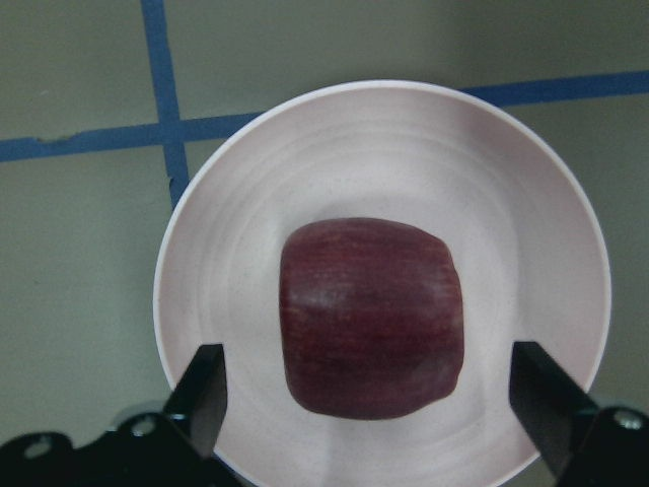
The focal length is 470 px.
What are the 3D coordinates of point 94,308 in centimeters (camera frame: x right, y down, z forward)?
(-11.8, 3.3, 23.5)

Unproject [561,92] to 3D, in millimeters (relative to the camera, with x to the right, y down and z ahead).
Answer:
(103, -67, 213)

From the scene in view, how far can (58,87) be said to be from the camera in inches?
8.43

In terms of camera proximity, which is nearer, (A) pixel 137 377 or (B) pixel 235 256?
(B) pixel 235 256

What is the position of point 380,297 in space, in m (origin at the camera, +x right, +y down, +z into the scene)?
(0.015, 0.018, 0.152)

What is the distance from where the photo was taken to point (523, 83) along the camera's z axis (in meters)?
0.21

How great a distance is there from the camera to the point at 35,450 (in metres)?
0.09

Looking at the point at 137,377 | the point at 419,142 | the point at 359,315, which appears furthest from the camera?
the point at 137,377

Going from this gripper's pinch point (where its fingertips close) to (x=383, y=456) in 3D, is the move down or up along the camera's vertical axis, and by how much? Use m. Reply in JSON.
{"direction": "down", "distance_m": 0.069}

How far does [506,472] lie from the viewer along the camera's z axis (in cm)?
22.0

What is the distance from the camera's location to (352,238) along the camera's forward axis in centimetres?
16.5

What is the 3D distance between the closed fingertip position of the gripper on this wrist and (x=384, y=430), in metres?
0.10

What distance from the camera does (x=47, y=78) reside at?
21.3cm

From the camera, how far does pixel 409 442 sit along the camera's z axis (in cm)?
23.9

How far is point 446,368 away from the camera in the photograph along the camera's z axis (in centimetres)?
15.8

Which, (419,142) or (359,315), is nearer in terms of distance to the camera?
(359,315)

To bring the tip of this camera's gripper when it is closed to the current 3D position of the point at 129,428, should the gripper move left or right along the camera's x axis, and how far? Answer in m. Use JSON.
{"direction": "left", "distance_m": 0.053}

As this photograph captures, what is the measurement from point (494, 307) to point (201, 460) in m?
0.18

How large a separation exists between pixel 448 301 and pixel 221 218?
4.23 inches

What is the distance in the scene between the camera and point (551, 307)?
21.8 centimetres

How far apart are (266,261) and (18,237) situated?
0.12 m

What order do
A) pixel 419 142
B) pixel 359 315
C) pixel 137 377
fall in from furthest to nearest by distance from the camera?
pixel 137 377, pixel 419 142, pixel 359 315

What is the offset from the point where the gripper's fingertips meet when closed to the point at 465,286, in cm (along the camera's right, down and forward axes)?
(5.2, -1.7, 6.9)

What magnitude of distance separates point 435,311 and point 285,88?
4.83 inches

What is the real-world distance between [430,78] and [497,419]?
165 millimetres
